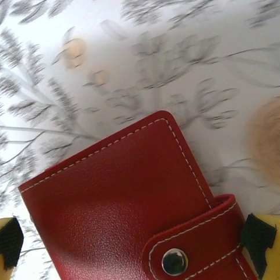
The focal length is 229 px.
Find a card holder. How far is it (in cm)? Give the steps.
Pixel: (118, 210)
Edge pixels: (57, 270), (212, 193)
Apparent size = √((212 − 57)² + (270 − 193)²) = 173 px
Actual size ≈ 7.6 cm
Distance from the camera = focal length × actual size ÷ apparent size = 229 × 7.6 ÷ 173 = 10.1 cm
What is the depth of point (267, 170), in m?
0.093
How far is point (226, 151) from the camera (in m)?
0.096
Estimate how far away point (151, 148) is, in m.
0.095
